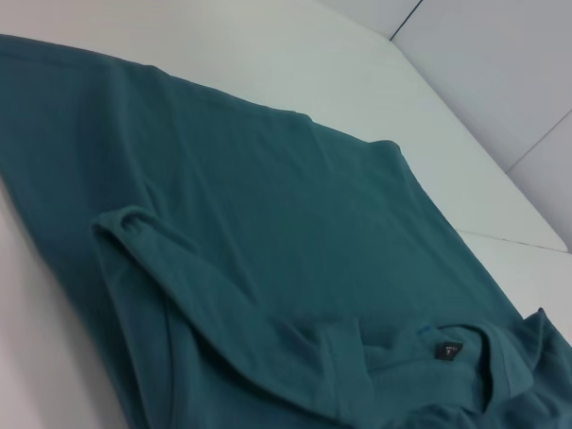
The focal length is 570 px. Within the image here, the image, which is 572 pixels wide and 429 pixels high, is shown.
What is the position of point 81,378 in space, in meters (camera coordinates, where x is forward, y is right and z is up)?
(0.261, -0.093, -0.075)

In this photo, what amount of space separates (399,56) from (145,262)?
103.9cm

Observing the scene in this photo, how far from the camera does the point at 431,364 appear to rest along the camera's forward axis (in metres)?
0.366

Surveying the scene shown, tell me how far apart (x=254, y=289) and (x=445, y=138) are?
652mm

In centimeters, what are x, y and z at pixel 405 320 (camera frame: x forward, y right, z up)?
(45.5, 9.4, -8.4)

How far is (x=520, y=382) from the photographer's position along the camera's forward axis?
43.5cm

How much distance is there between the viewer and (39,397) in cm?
24.3

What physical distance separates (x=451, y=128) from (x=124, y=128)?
73.0 cm

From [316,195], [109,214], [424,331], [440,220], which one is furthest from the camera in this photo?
[440,220]

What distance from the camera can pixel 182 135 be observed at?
460mm

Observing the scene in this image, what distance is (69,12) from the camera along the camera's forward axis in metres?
0.499

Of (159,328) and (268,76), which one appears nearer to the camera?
(159,328)

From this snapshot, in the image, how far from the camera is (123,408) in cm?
26.0

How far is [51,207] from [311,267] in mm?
192

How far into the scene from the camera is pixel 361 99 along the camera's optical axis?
32.42 inches

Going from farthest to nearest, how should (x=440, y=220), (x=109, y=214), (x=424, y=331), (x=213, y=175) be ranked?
(x=440, y=220) → (x=213, y=175) → (x=424, y=331) → (x=109, y=214)

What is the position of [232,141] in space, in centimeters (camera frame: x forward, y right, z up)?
(50.2, -4.7, 6.4)

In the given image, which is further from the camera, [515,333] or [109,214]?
[515,333]

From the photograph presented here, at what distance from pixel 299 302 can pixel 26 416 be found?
0.197 metres

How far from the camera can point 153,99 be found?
18.62 inches

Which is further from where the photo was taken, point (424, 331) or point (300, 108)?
point (300, 108)

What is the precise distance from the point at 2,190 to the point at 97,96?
134mm

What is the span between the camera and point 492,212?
2.647 feet
